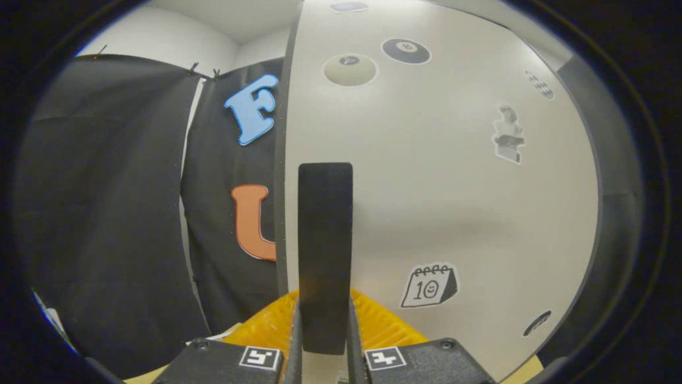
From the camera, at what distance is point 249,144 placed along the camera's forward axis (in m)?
0.889

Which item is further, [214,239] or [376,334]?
[214,239]

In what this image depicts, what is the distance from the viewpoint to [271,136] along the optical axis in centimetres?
88.9

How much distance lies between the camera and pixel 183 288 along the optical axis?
0.709 metres

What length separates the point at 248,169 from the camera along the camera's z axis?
880 millimetres

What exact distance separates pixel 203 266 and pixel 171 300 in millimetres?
287

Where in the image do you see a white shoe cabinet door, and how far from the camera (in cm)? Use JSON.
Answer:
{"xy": [435, 186], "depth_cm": 16.8}

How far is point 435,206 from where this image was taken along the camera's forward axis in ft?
0.545

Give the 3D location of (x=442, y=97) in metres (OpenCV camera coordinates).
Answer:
(0.102, -0.110, 0.172)

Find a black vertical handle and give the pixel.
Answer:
(325, 246)

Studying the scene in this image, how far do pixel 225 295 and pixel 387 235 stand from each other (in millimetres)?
1024

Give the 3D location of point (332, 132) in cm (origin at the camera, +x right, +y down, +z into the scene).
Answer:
(-0.7, -6.2, 18.6)

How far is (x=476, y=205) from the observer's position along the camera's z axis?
0.159m

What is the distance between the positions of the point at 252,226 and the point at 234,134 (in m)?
0.517

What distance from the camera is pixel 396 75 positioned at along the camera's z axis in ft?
0.595

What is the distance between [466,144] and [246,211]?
0.883 metres

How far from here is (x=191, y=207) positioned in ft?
2.844

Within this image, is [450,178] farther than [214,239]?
No

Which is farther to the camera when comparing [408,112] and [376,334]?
[408,112]
